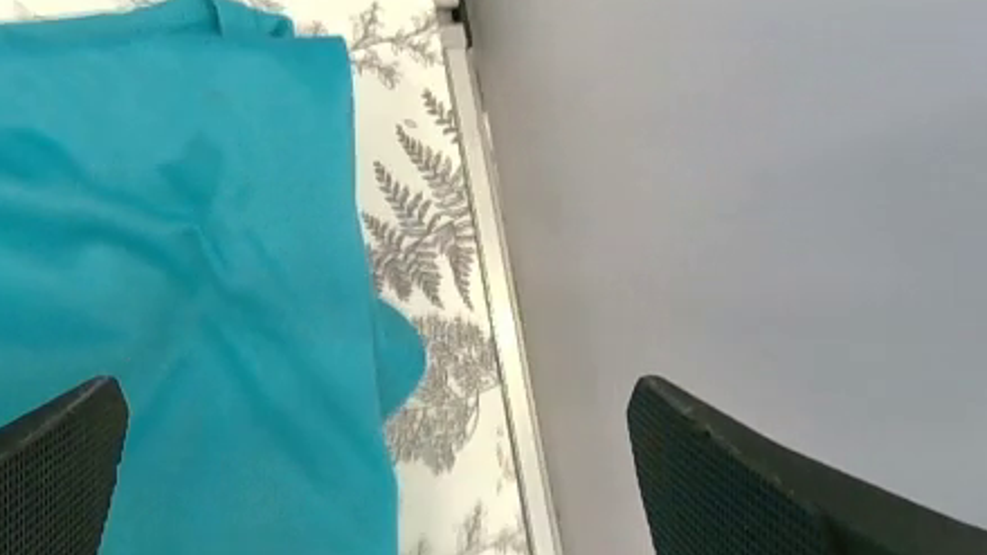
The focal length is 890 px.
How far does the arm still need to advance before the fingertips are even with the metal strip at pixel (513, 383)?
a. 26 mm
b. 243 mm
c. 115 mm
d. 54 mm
c

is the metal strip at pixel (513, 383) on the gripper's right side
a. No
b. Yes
b

